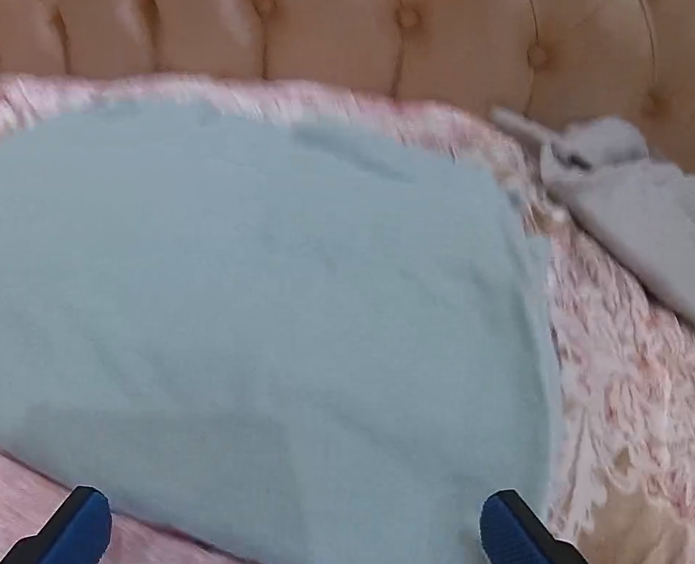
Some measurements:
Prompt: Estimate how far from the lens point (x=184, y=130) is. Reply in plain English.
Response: Approximately 246 millimeters.

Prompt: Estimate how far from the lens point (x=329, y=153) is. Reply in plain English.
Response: Approximately 243 millimeters.

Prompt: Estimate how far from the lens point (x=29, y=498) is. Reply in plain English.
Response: Approximately 105 millimeters.

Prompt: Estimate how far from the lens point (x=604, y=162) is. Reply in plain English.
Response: Approximately 307 millimeters.

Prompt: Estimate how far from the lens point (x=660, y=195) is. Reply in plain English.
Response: Approximately 321 millimeters.

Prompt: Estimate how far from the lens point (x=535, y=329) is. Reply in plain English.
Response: Approximately 160 millimeters.

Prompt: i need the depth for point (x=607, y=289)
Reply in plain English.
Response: I'd say 233 millimeters.

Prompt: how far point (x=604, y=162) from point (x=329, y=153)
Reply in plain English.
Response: Approximately 226 millimeters.

